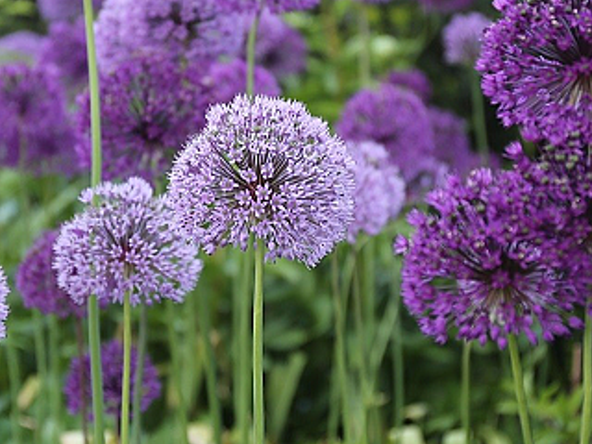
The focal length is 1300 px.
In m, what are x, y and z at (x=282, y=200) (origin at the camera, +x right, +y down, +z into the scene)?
(-0.02, -0.03, 1.83)

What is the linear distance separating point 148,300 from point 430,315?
516 mm

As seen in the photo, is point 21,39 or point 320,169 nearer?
point 320,169

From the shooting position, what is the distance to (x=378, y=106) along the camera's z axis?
3559 millimetres

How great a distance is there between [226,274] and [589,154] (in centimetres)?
351

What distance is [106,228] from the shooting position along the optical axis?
2.10 meters

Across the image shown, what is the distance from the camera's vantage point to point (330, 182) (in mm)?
1853

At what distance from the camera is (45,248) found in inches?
115

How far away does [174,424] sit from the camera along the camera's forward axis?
15.1 feet

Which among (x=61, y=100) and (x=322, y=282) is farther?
(x=322, y=282)

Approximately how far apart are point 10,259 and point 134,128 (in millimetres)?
2538

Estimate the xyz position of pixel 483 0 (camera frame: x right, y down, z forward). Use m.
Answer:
(0.82, -0.97, 5.71)

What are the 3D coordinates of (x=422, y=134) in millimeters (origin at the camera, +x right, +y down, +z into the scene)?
(350, -244, 3614)

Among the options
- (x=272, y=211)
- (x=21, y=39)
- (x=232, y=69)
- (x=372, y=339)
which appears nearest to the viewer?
(x=272, y=211)

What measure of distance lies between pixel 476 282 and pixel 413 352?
340 centimetres

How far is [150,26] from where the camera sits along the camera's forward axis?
9.69ft

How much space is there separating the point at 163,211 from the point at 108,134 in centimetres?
59

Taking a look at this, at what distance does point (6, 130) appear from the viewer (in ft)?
11.3

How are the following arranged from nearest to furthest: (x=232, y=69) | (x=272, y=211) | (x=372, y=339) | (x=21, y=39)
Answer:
(x=272, y=211) → (x=232, y=69) → (x=372, y=339) → (x=21, y=39)

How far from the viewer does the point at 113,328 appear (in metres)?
5.03

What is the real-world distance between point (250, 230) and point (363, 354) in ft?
4.72

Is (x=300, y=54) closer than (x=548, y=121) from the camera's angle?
No

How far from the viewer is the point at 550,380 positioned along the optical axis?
5.16 m
